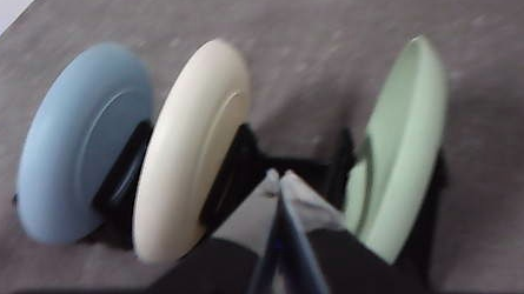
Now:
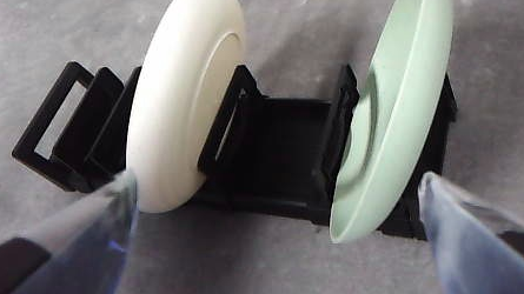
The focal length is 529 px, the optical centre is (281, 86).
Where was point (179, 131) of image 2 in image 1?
[187, 183]
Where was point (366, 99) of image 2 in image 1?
[363, 162]
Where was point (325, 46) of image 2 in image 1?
[322, 110]
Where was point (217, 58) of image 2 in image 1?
[224, 116]
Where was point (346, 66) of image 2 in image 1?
[345, 129]
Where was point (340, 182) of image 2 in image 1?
hidden
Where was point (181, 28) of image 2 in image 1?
[197, 87]
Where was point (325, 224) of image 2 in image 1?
hidden
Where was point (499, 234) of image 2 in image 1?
on the gripper
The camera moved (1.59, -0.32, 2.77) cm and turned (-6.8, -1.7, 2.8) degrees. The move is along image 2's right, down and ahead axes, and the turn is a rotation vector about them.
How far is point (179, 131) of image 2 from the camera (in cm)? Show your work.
In image 1: (187, 183)
Lens distortion: small
Corrected for the turn = (187, 183) rotated by (6.8, 1.7, -2.8) degrees = (208, 123)
Shift in x = 208 - 179 = 29 px
Pixels from centre = 208 - 281 = -73 px
Depth = (focal length * move right - pixels from centre * move ahead) / shift = (529 * 1.59 - (-73) * 2.77) / 29 = (841.11 - (-202.21)) / 29 = 1043.32 / 29 = 36.0 cm
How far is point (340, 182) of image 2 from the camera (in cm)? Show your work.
In image 1: hidden, so can't triangulate
Estimated depth ≈ 42.4 cm
